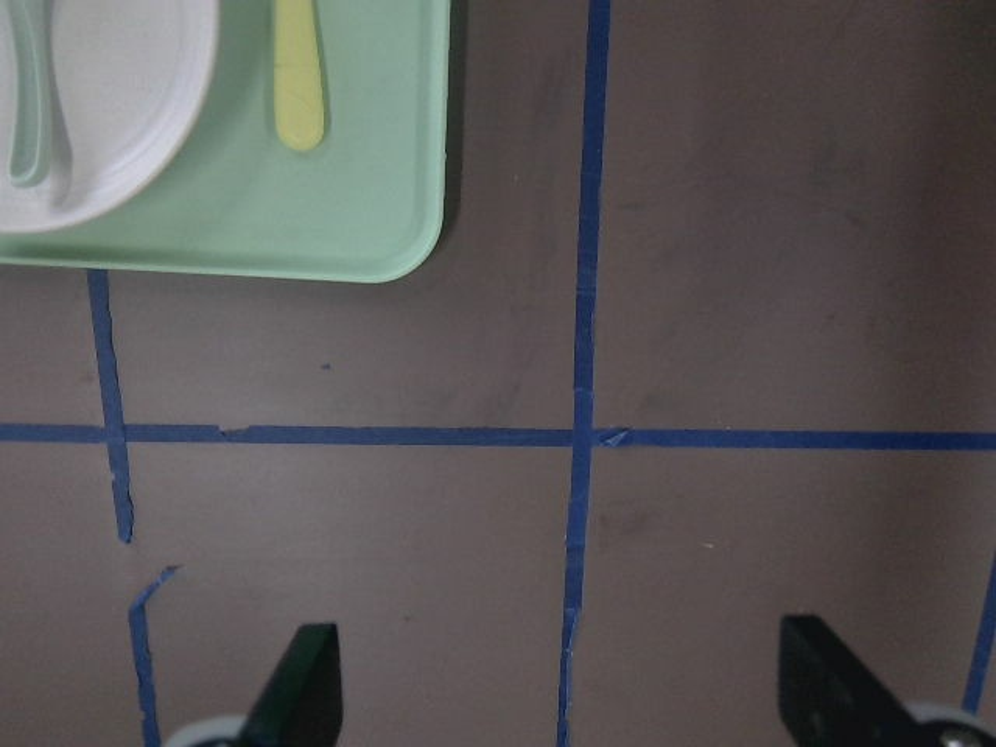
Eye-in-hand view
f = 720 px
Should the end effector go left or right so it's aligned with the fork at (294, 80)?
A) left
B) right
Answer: A)
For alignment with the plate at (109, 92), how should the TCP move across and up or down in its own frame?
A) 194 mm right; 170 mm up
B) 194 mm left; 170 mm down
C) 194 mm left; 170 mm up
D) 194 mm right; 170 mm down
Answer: C)
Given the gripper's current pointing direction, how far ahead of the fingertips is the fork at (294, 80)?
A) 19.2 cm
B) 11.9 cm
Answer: A)
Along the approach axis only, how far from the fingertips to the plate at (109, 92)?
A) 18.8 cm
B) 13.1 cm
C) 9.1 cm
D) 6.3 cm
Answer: A)
